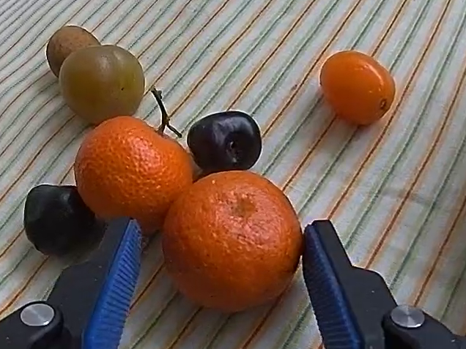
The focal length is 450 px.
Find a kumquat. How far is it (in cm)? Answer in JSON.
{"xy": [357, 86], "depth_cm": 14.6}
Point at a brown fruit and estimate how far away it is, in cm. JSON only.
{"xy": [67, 44], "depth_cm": 18.8}
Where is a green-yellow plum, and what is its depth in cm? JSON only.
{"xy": [102, 83], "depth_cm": 16.5}
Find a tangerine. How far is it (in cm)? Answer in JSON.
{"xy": [234, 238], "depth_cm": 10.7}
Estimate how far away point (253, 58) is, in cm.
18.7
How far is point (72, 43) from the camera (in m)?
0.188
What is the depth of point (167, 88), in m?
0.186
